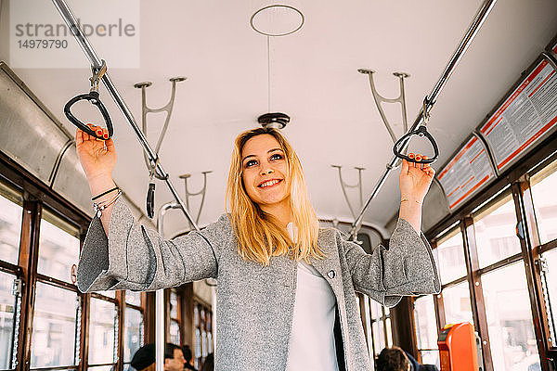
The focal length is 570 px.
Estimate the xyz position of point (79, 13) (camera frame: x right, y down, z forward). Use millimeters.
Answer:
(-892, -772, 2559)

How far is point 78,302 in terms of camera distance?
14.5 ft

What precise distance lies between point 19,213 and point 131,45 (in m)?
1.27

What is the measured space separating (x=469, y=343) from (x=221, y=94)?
7.03 ft

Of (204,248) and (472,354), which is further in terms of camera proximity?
(472,354)

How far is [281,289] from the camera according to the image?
4.50 feet

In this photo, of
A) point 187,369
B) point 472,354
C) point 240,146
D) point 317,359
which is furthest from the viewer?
point 187,369

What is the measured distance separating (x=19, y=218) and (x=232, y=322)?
247 centimetres

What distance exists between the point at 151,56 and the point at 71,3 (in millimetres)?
578

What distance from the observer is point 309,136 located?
4.32 metres

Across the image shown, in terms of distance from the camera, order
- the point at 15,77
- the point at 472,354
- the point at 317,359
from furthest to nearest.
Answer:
the point at 472,354
the point at 15,77
the point at 317,359

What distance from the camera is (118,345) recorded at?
5.46 m

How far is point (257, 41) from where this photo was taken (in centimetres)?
291

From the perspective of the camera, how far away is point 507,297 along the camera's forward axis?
3.96 m

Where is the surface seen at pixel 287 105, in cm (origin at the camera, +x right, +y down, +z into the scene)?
(6, -53, 375)

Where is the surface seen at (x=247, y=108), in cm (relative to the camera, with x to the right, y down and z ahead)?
(-21, -51, 377)

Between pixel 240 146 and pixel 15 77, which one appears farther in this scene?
pixel 15 77

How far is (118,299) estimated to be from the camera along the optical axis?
555cm

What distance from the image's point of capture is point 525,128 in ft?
10.5

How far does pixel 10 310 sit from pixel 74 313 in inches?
46.7

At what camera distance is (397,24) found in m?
2.76

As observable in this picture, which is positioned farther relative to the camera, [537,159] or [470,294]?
[470,294]

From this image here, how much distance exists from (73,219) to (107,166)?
3.17m
